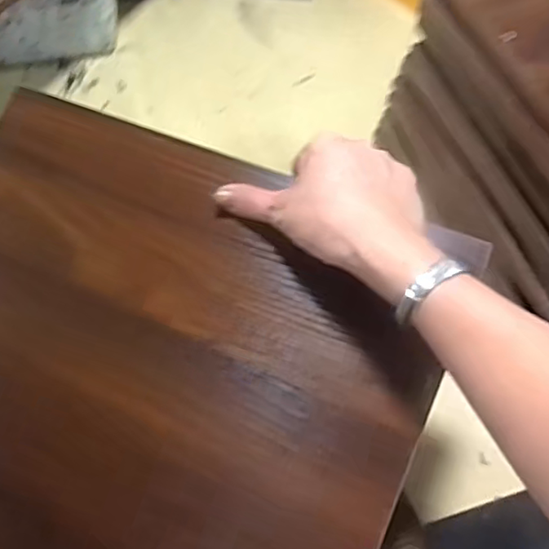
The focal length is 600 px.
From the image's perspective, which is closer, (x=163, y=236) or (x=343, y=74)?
(x=163, y=236)

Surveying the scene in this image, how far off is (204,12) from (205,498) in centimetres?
68.6

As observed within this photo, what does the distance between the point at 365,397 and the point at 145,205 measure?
20.0 cm

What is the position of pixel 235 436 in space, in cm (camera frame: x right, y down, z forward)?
(-2.6, 10.2, 38.2)

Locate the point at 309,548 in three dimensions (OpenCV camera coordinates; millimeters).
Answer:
(19, 158, 355)

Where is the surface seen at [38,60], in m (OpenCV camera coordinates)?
(-0.316, -0.287, 0.762)

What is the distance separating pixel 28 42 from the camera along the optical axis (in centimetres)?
73.6

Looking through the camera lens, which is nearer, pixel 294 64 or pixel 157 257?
pixel 157 257

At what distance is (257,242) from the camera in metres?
0.401

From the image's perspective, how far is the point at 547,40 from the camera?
1.397 feet

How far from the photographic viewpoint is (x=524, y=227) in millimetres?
475

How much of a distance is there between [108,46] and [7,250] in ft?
1.445

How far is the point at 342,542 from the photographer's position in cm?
35.6

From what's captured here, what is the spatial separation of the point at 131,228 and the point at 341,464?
0.214 metres

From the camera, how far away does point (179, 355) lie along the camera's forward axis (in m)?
0.403

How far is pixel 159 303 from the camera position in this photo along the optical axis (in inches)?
16.27

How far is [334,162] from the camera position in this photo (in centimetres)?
36.3

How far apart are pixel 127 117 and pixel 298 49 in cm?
24.8

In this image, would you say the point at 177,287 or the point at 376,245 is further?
the point at 177,287

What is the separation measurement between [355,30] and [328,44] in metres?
0.044

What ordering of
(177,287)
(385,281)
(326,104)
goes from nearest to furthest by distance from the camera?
(385,281), (177,287), (326,104)

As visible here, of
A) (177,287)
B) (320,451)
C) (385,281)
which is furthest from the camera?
(177,287)

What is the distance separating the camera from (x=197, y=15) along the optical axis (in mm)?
826
